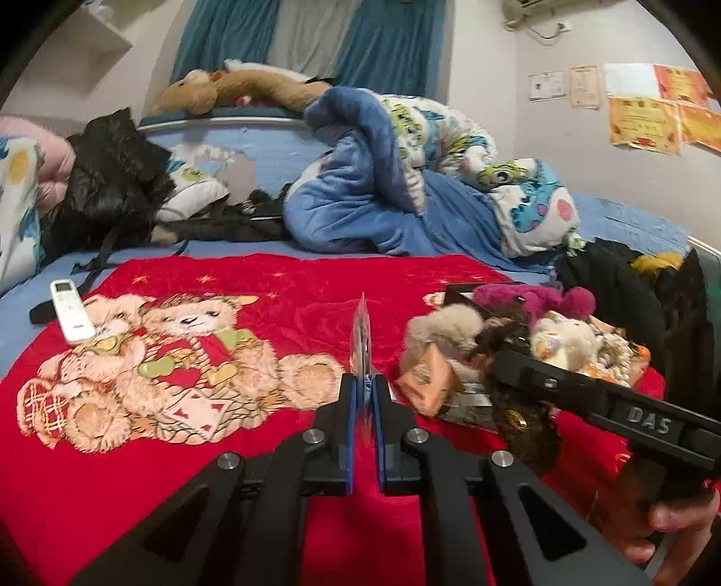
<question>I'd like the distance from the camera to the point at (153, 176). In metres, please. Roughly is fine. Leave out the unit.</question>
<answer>0.67</answer>
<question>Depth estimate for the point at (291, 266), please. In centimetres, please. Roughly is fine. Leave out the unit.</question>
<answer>53</answer>
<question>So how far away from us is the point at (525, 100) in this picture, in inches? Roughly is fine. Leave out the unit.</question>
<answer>40</answer>
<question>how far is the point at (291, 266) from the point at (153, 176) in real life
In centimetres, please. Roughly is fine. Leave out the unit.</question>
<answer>71</answer>
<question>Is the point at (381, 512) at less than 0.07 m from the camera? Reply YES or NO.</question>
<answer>NO</answer>
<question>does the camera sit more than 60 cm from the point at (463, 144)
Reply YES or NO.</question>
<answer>YES</answer>
